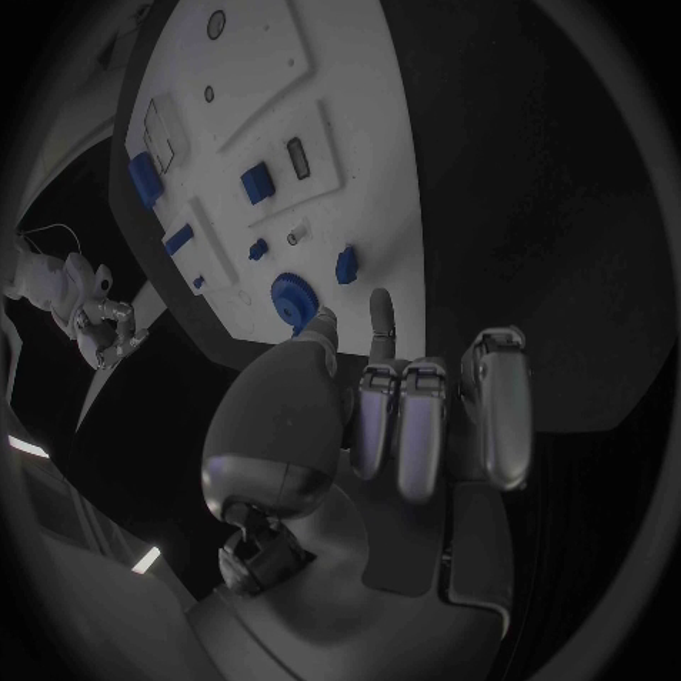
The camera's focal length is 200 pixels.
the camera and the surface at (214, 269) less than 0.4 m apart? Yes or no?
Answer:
yes
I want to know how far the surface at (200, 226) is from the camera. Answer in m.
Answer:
0.186 m
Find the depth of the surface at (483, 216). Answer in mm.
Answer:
100 mm
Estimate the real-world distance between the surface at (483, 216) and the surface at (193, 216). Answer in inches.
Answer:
11.4 in
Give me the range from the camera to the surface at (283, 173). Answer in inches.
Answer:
4.9 in
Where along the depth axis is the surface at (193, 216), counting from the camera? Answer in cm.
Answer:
17.7 cm
